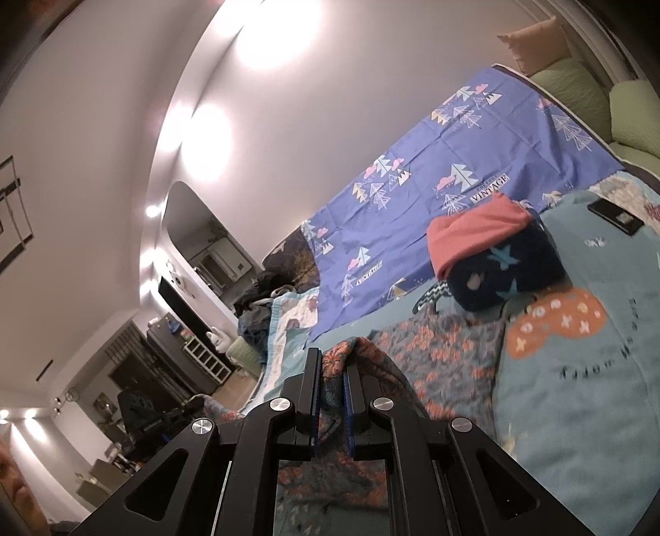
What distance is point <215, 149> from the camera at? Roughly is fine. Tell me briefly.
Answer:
1.7 metres or so.
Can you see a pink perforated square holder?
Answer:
No.
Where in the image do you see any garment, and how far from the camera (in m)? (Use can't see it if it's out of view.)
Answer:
<446, 355>, 0.3 metres
